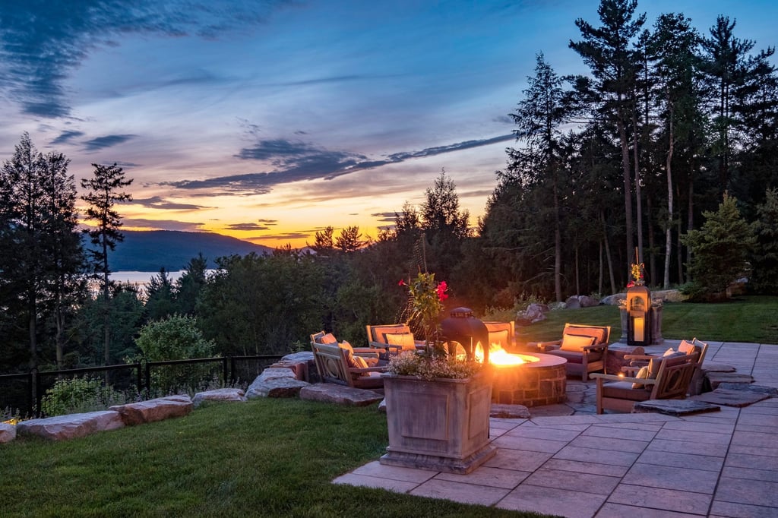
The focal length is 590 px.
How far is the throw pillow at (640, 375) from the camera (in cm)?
711.5
